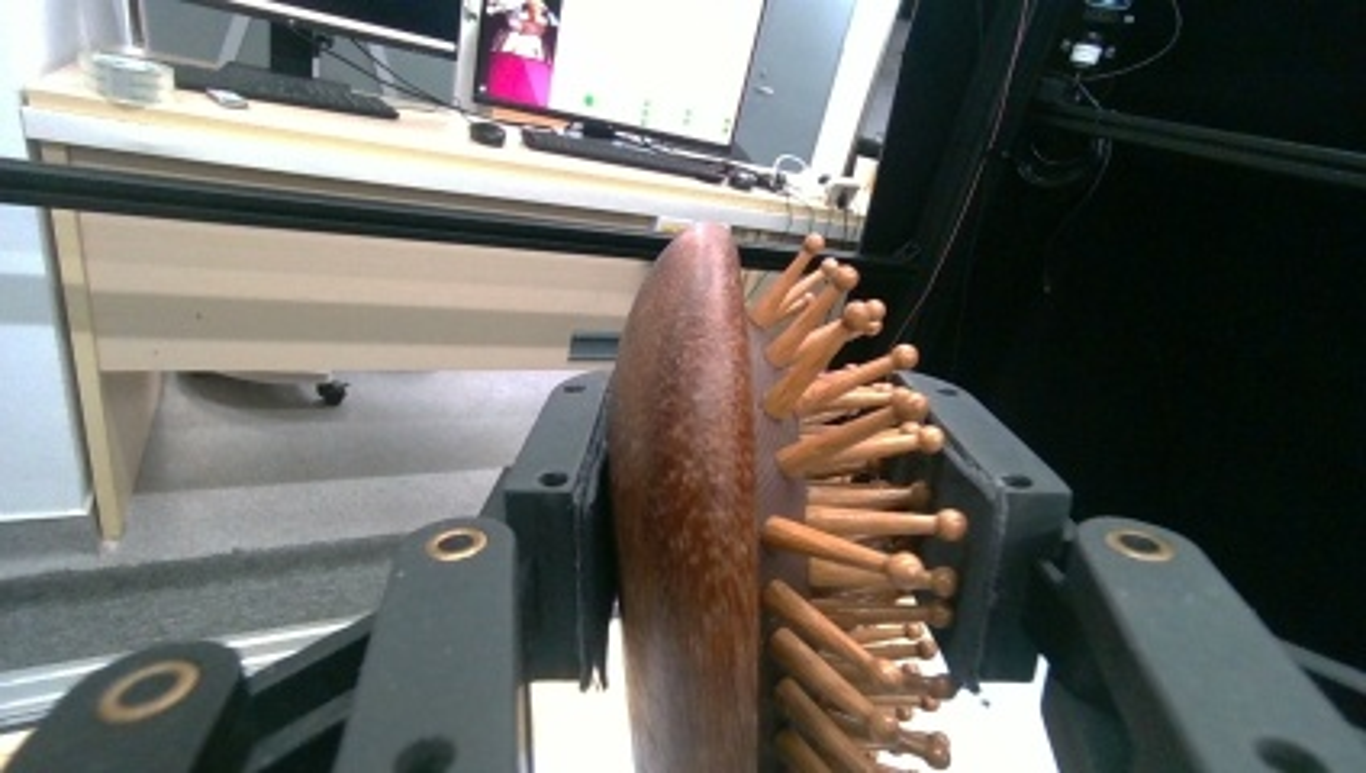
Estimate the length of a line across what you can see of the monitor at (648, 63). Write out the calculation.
Physical size ≈ 61.4 cm
Edges: (477, 44), (746, 75)
Size in pixels = √((746 − 477)² + (75 − 44)²) = 271 px
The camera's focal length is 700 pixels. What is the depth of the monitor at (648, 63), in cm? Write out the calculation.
Distance = focal length × physical size ÷ size in pixels = 700 × 61.4 ÷ 271 = 158.6 cm
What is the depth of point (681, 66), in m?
1.594
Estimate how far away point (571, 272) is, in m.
1.381
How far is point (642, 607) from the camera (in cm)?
7.5
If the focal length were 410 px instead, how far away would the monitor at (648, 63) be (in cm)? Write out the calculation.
Distance = focal length × physical size ÷ size in pixels = 410 × 61.4 ÷ 271 = 92.9 cm
